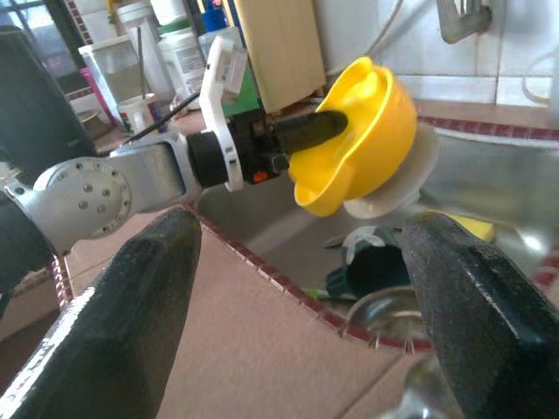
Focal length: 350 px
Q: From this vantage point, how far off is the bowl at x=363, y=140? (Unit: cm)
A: 22.0 cm.
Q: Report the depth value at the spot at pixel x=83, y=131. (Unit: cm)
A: 68.3 cm.
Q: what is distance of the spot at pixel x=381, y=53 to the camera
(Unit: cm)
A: 58.3 cm.
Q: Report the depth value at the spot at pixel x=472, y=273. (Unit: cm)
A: 6.8 cm.
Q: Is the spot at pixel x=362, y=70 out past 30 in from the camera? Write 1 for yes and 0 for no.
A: 0
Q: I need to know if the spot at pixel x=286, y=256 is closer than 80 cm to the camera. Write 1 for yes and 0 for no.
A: 1
